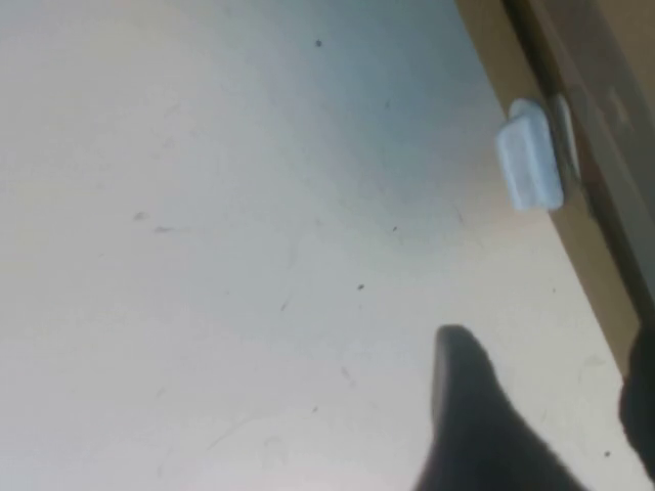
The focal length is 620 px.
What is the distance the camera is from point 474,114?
1.162ft

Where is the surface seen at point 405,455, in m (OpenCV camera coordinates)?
(0.046, 0.108, 0.330)

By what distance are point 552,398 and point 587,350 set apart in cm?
3.8

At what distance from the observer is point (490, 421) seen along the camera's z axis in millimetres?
71

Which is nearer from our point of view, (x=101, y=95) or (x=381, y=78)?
(x=101, y=95)

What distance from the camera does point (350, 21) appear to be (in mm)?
328

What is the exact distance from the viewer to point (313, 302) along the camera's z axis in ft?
1.031

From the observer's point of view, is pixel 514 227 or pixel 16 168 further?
pixel 514 227

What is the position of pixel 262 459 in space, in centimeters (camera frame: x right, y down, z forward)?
(-2.7, 10.0, 30.0)

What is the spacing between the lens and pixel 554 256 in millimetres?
372

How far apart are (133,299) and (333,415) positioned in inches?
4.55

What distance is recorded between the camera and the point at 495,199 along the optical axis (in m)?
0.358

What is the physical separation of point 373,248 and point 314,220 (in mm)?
36

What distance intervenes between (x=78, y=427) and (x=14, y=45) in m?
0.167

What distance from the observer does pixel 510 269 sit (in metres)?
0.360

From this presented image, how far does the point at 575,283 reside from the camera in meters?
0.378

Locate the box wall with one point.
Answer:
[588, 134]

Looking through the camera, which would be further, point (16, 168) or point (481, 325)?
point (481, 325)
